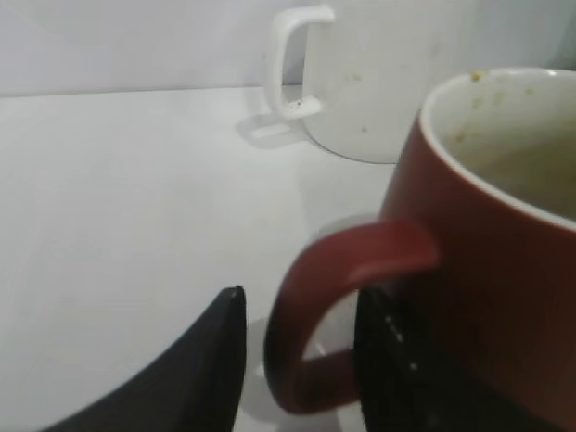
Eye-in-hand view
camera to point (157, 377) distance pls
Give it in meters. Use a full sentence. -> The camera is separated from point (157, 377) by 0.077m.
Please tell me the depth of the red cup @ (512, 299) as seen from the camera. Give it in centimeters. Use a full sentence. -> The depth of the red cup @ (512, 299) is 8.8cm.
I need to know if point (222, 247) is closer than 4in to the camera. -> no
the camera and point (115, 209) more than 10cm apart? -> yes
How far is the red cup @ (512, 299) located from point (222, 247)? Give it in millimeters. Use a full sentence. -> The red cup @ (512, 299) and point (222, 247) are 124mm apart.
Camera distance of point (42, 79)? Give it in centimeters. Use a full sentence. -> From where the picture was taken, point (42, 79) is about 29.6cm away.
